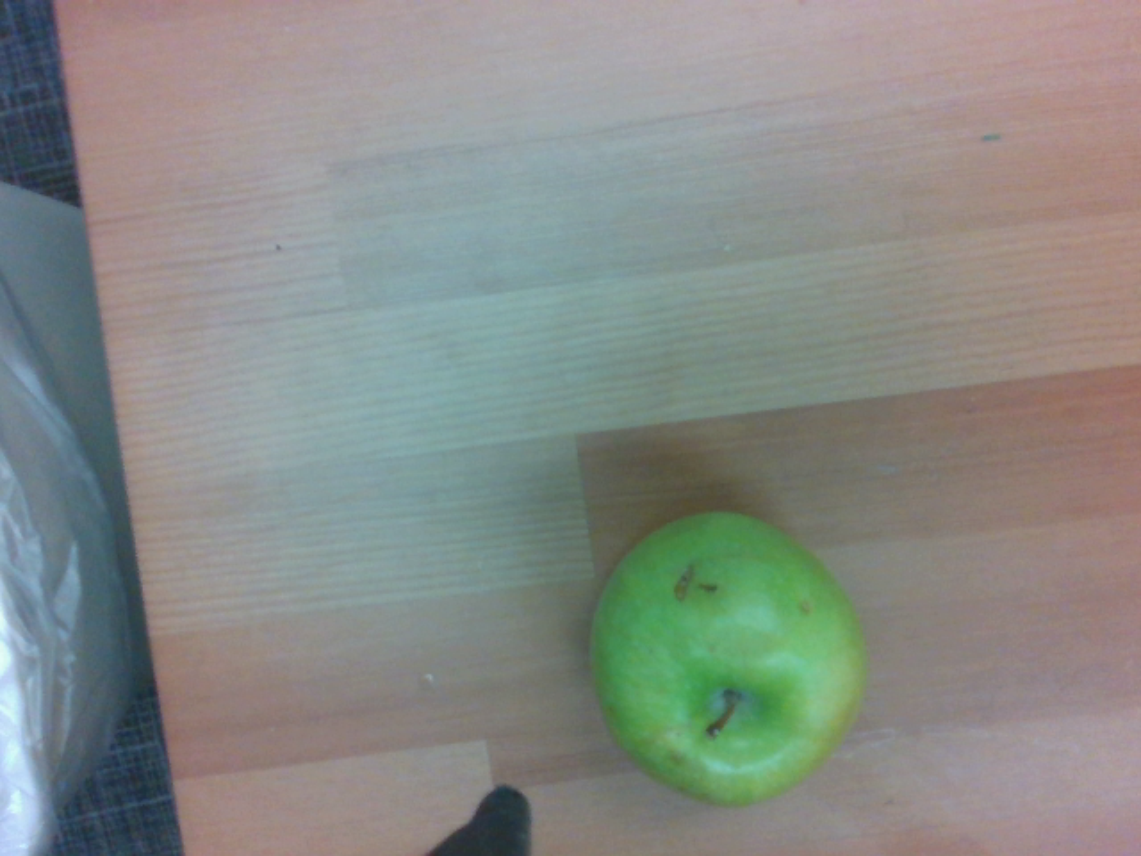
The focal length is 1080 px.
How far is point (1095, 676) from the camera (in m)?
0.294
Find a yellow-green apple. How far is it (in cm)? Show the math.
Pixel: (730, 658)
Opposite edges: (610, 579), (841, 741)
Span in pixels = √((841 − 610)² + (741 − 579)²) = 282 px
True span ≈ 6.6 cm
Depth = focal length × true span / span in pixels = 1080 × 6.6 / 282 = 25.3 cm
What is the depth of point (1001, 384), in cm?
29.2
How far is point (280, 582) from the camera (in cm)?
29.9
